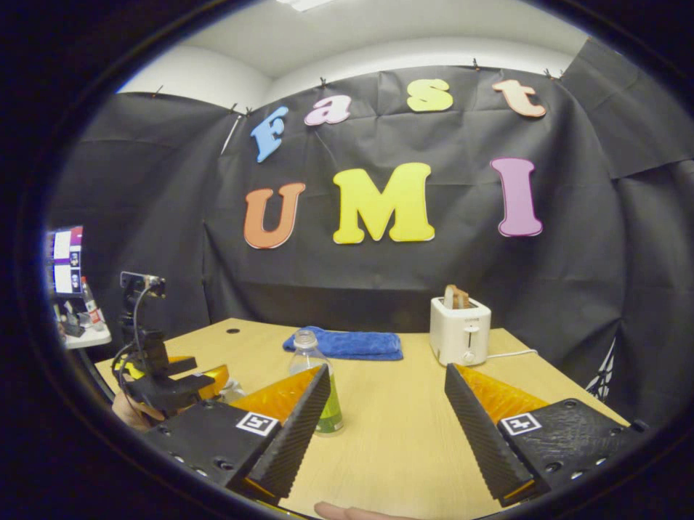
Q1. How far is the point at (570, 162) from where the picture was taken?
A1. Looking through the camera, the point at (570, 162) is about 45.3 centimetres away.

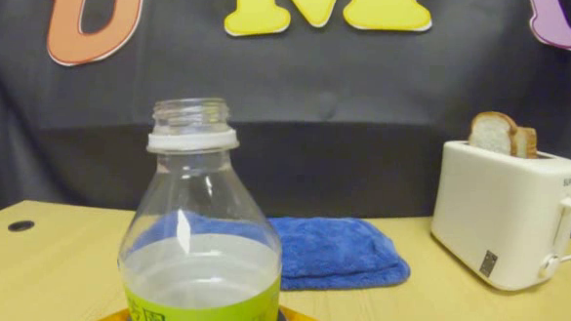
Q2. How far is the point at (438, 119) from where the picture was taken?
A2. Looking through the camera, the point at (438, 119) is about 46.5 centimetres away.

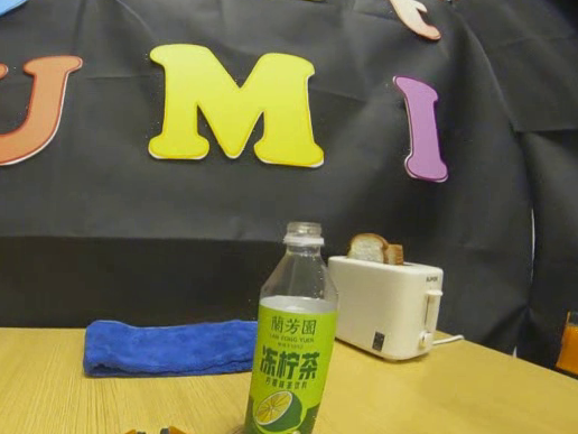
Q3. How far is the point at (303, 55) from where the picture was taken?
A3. Looking through the camera, the point at (303, 55) is about 77.6 centimetres away.

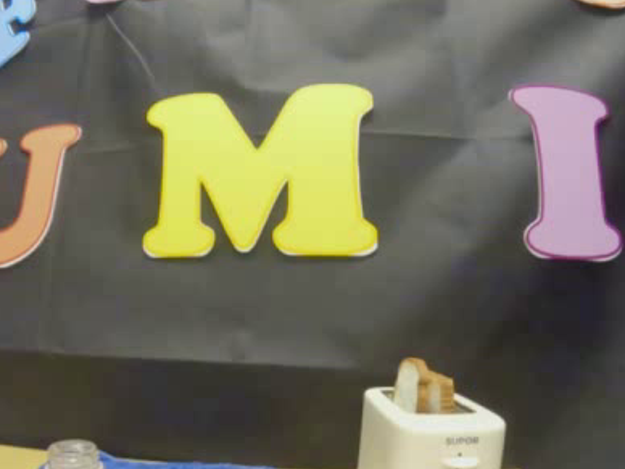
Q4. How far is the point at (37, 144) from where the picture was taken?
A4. Looking through the camera, the point at (37, 144) is about 90.9 centimetres away.

